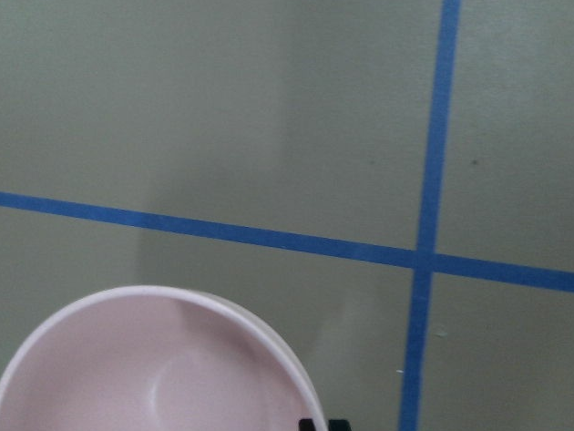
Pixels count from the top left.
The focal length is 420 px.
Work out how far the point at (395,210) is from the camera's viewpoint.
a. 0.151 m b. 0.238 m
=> b
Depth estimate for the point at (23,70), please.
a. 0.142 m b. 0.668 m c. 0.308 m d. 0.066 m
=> c
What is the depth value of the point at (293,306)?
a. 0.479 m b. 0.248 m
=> b
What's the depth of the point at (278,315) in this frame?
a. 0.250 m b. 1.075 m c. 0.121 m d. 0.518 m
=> a
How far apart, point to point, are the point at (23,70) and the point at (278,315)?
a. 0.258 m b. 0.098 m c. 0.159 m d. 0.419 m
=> a
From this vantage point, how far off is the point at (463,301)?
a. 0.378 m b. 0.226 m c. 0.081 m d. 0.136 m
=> b
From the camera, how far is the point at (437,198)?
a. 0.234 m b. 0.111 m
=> a
